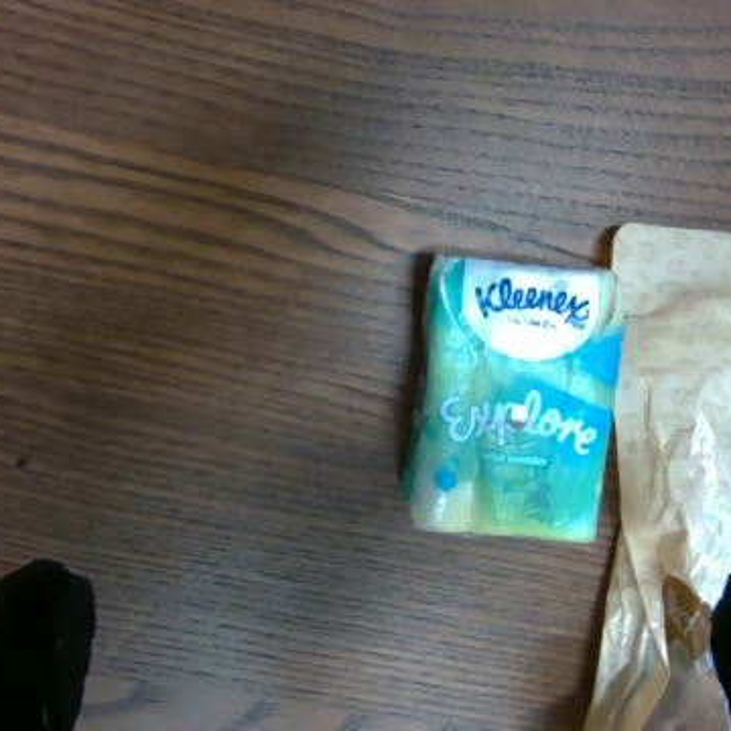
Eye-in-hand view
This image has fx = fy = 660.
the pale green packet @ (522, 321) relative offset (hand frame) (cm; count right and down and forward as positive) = (+3.3, -0.8, +8.7)
